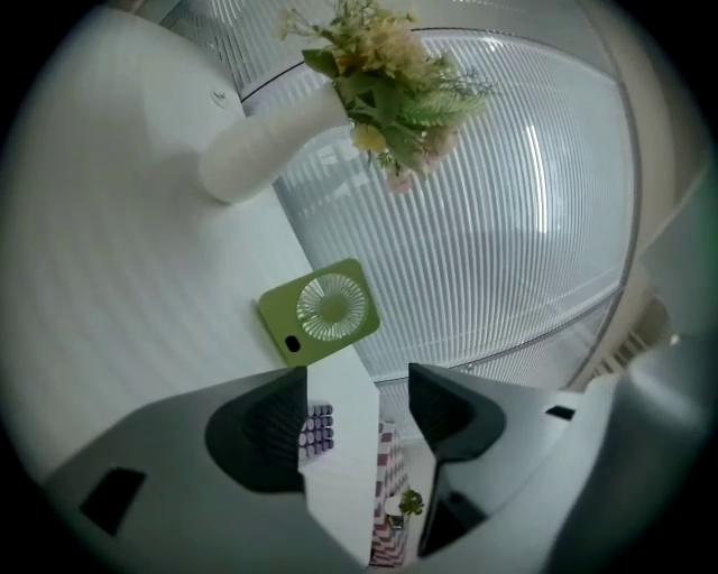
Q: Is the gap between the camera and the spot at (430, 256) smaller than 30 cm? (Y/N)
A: N
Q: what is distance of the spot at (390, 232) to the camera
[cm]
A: 40.2 cm
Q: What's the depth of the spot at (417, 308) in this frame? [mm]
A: 505 mm
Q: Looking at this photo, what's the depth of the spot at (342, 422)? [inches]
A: 13.1 in
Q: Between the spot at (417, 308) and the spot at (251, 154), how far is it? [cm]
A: 51.8 cm
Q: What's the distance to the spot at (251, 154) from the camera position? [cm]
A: 13.9 cm
